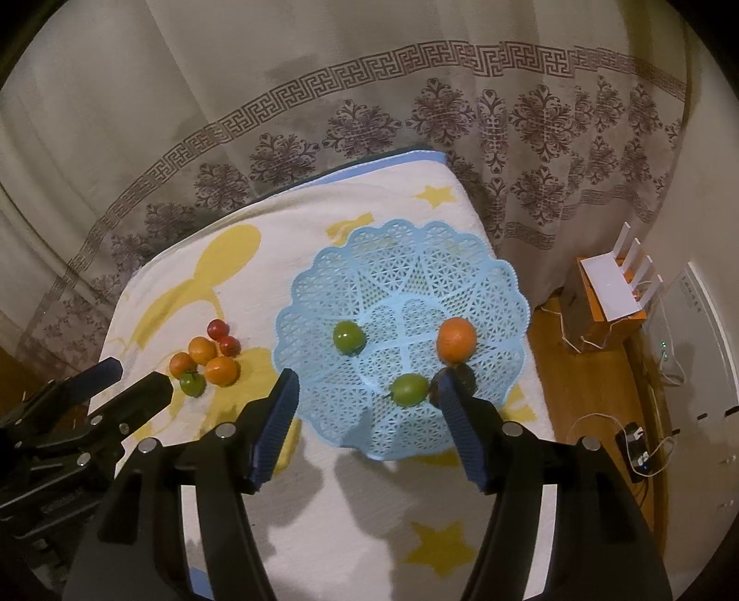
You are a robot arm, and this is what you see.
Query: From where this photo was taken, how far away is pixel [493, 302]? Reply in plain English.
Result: Roughly 23.2 cm.
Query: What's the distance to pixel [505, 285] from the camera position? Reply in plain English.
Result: Roughly 21.8 cm from the viewpoint.
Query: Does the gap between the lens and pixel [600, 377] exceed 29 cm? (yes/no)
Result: Yes
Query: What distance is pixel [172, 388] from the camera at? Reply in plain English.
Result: It's about 11.6 cm away.
